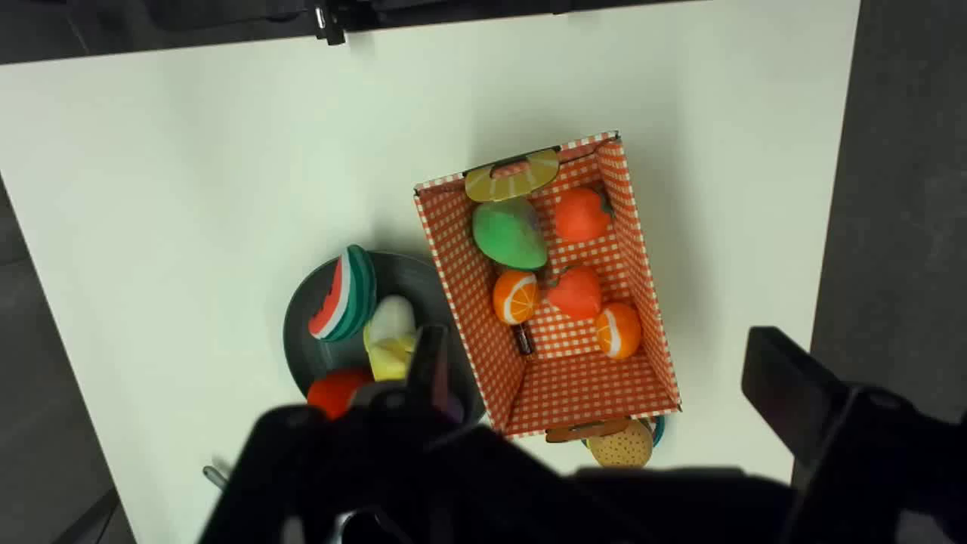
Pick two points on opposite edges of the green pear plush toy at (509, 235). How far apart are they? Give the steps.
Actual span ≈ 6.3 cm
Endpoints: (474, 241), (539, 231)
Apparent span = √((539 - 474)² + (241 - 231)²) = 66 px
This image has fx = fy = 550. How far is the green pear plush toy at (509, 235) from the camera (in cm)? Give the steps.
Distance from the camera = focal length · actual span / apparent span = 550 · 6.3 / 66 = 52.5 cm
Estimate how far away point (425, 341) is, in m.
0.143
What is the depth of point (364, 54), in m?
0.542
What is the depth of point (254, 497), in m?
0.088
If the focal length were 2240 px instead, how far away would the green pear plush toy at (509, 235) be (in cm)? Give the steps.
Distance from the camera = focal length · actual span / apparent span = 2240 · 6.3 / 66 = 213.8 cm
